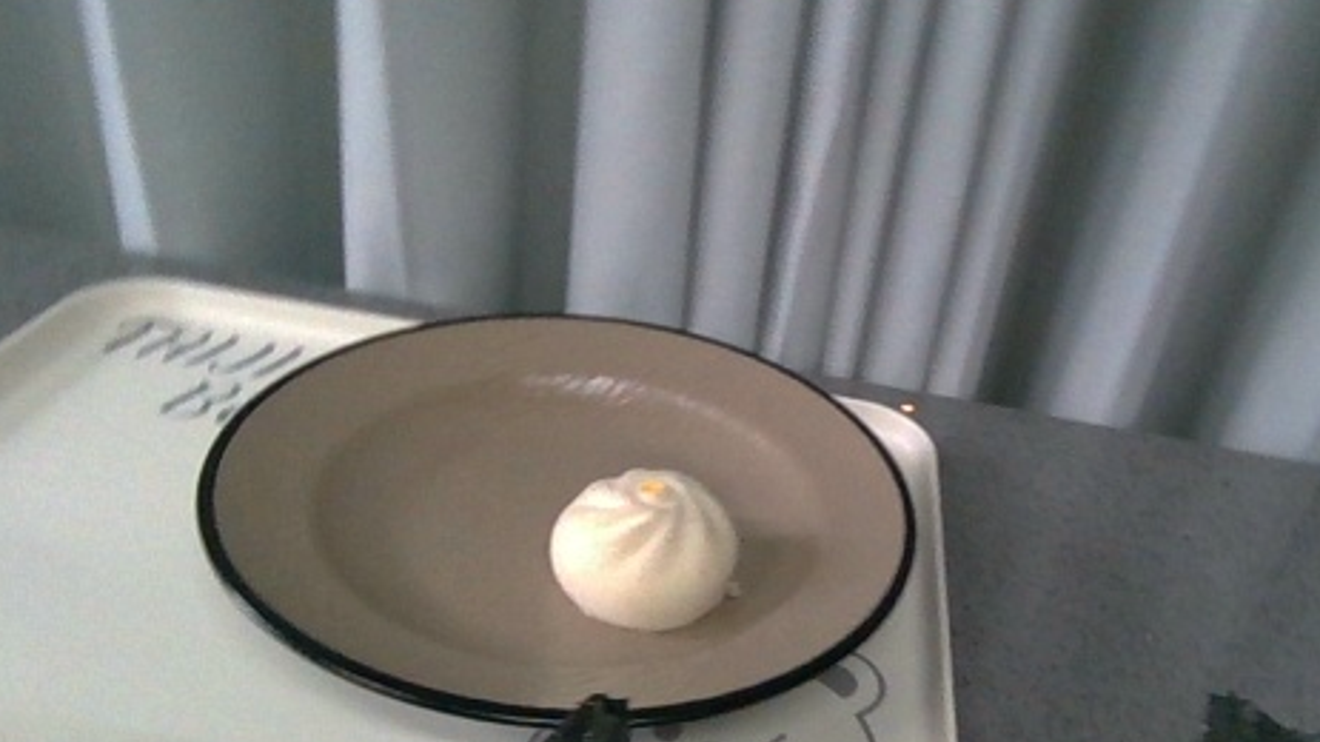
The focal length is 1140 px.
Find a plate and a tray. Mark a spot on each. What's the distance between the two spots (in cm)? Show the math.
Plate: pixel (386, 489), depth: about 40.7 cm
Tray: pixel (69, 643), depth: about 35.1 cm
Difference in the image plane: about 9.2 cm
Depth difference = 40.7 - 35.1 = 5.6 cm
Total distance = sqrt(difference in the image plane^2 + depth difference^2) = sqrt(9.2^2 + 5.6^2) = 10.8 cm
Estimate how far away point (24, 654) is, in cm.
34.4
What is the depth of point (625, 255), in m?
0.55
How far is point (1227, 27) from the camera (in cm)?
47.1
